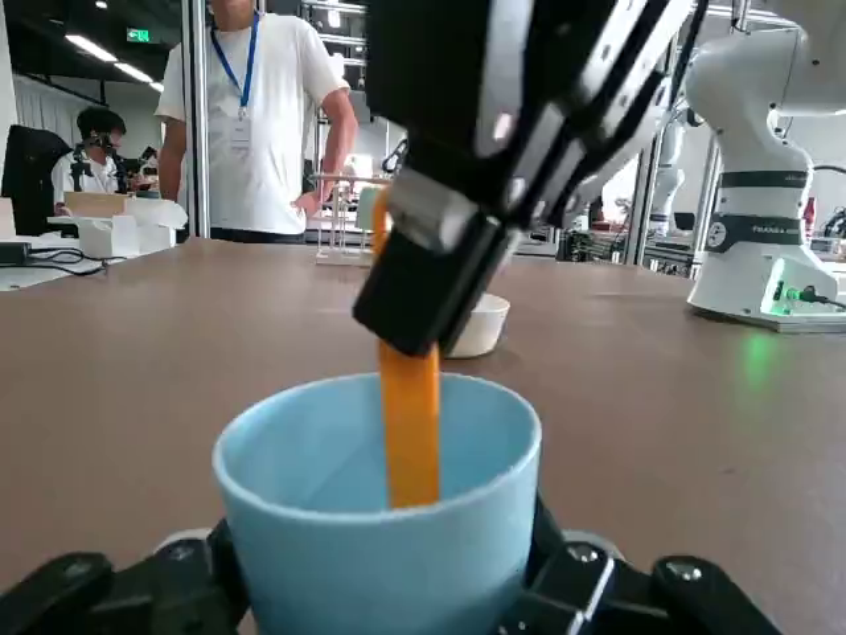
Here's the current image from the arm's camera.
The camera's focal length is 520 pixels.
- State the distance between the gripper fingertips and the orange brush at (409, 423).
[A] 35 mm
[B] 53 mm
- [A]
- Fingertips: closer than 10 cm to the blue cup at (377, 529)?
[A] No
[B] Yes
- [B]
